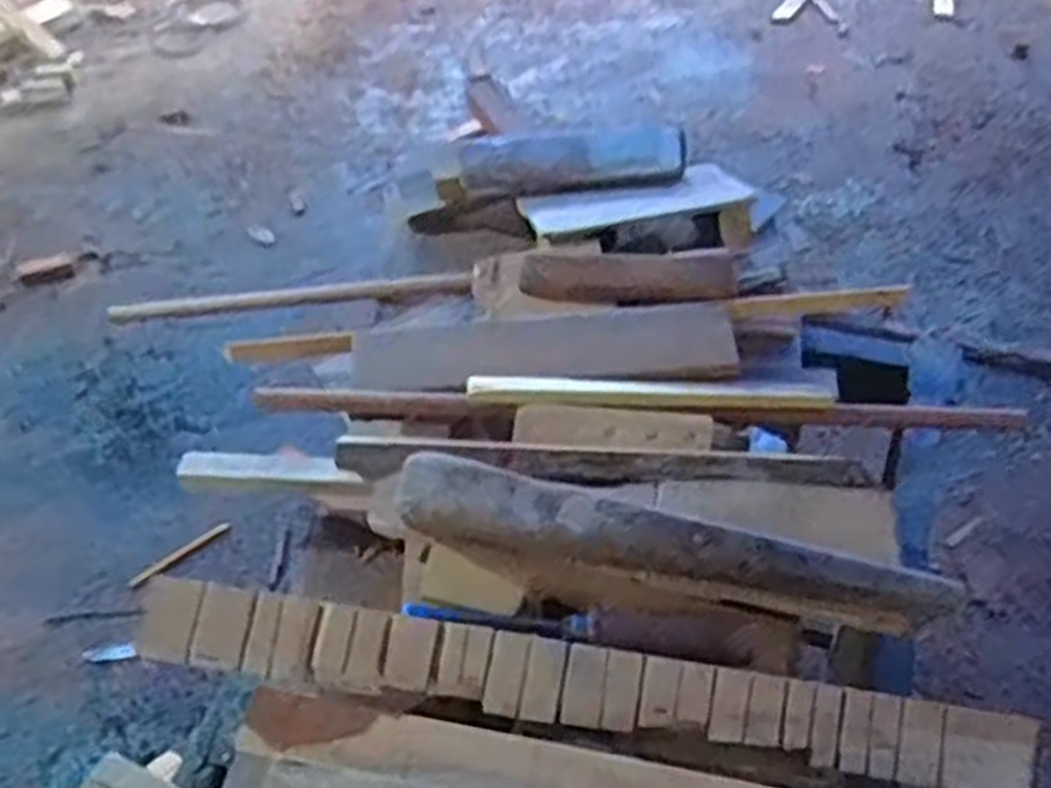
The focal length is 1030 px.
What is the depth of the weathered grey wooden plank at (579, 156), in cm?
109.9
